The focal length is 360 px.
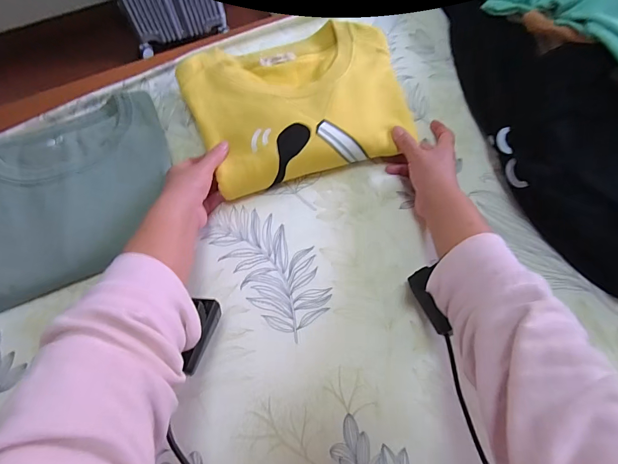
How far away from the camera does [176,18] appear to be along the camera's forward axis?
149.9cm

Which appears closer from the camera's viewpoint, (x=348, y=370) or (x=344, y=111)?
(x=348, y=370)

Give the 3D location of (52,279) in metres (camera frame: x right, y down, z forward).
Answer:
(-0.291, 0.054, 0.403)

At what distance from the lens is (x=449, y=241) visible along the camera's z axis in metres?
0.36

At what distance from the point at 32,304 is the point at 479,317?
463 millimetres

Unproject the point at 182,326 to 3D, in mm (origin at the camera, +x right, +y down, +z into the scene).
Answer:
(-104, 77, 291)

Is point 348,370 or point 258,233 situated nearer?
point 348,370

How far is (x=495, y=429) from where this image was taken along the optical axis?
0.25 m

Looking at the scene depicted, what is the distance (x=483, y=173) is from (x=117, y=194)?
481 millimetres

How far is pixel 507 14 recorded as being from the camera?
0.55 meters

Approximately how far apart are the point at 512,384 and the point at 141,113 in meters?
0.54

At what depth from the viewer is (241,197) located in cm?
45.1

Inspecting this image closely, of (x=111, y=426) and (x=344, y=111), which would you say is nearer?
(x=111, y=426)

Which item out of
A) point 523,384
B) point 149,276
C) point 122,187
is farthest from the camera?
point 122,187

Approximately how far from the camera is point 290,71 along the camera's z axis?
0.52 meters

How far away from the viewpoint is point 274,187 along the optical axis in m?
0.47

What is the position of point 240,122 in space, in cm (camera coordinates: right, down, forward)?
(-8.9, -14.2, 45.9)

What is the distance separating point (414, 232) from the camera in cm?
43.8

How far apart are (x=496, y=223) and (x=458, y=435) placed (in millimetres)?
248

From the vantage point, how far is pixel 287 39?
60.9 centimetres

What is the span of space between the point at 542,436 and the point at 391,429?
6.38 inches

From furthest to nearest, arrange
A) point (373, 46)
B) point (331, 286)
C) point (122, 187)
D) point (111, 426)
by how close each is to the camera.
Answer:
point (373, 46), point (122, 187), point (331, 286), point (111, 426)

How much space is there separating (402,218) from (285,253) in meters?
0.15
